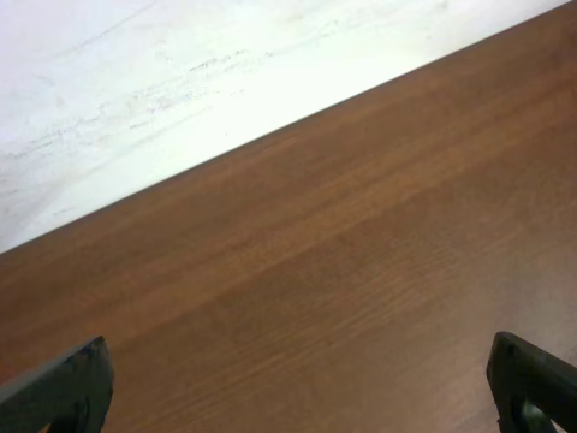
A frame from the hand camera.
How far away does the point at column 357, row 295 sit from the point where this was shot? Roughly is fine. 407mm.
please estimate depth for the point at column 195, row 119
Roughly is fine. 386mm.
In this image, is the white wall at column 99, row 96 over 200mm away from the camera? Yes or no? Yes.
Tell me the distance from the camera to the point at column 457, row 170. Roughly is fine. 453mm.
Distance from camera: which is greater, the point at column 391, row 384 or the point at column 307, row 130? The point at column 307, row 130.
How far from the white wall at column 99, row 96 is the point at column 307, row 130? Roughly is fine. 239mm.
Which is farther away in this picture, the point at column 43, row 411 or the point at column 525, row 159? The point at column 525, row 159.
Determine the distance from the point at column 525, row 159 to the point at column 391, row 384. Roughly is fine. 307mm.
